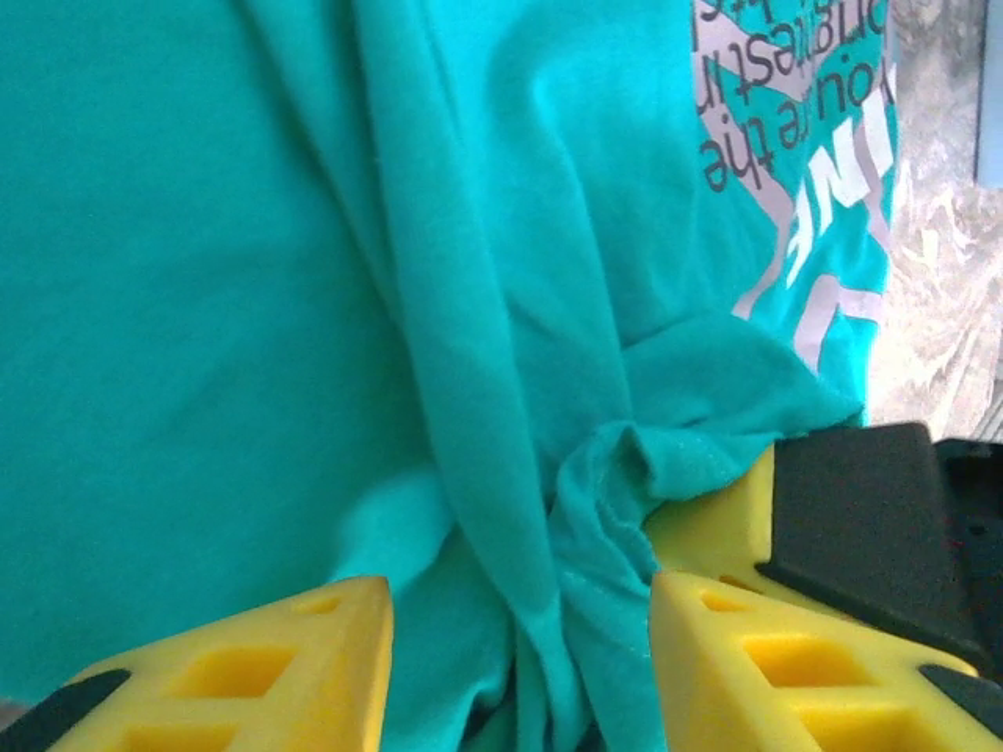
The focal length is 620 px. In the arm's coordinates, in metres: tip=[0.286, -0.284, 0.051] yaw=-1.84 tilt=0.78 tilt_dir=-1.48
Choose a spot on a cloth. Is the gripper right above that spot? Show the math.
Cloth: at (412, 293)
Where the gripper would land: (401, 537)
Offset right in the image ≈ 0.000 m
Offset up in the image ≈ 0.046 m
Image right, in the arm's axes = (cos(yaw), sin(yaw)) = (cos(-1.84), sin(-1.84)) = (-0.266, -0.964)
Image up, in the arm's axes = (-sin(yaw), cos(yaw)) = (0.964, -0.266)
Move = offset right × image right + offset up × image up = 0.000 × (-0.266, -0.964) + 0.046 × (0.964, -0.266) = (0.044, -0.012) m
Target = tip + move = (0.286, -0.284) + (0.044, -0.012) = (0.330, -0.296) m
Length of the move = √(0.044² + (-0.012)²) = 0.046 m
Lined up (within 0.02 m)? 0.046 ≥ 0.02, so no
